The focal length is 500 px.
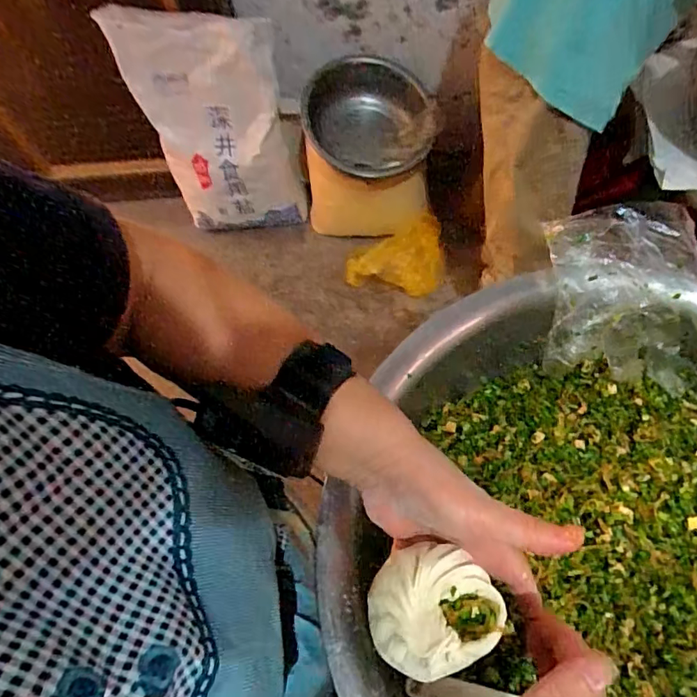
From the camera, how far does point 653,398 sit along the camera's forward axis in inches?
17.12

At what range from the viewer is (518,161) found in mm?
833

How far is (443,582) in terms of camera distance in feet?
0.909

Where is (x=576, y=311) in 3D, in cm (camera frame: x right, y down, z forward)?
(20.7, -3.4, 42.2)

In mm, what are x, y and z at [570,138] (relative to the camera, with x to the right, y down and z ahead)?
(365, -341, 780)

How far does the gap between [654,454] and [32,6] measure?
1.613m

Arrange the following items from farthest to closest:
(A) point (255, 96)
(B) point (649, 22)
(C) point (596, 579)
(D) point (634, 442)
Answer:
(A) point (255, 96) > (B) point (649, 22) > (D) point (634, 442) > (C) point (596, 579)

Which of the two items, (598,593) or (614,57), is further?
(614,57)

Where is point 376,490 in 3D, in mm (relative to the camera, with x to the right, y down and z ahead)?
(20, 89, 306)

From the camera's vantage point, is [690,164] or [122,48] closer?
[690,164]

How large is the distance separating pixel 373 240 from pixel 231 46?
0.589m

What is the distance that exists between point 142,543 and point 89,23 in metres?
1.499

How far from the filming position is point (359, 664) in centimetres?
31.5

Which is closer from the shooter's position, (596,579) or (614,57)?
(596,579)

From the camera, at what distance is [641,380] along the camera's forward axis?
0.450 metres

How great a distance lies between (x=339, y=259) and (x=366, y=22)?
60.4 centimetres

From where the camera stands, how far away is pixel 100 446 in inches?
8.84

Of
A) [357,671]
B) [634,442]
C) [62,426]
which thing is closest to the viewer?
[62,426]

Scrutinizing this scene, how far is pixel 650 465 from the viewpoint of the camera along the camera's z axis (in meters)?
0.386

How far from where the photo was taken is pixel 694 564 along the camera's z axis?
1.164 feet

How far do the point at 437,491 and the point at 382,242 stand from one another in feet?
4.186

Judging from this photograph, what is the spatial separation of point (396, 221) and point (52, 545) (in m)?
1.356

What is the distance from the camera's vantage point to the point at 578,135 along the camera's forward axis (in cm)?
77.4
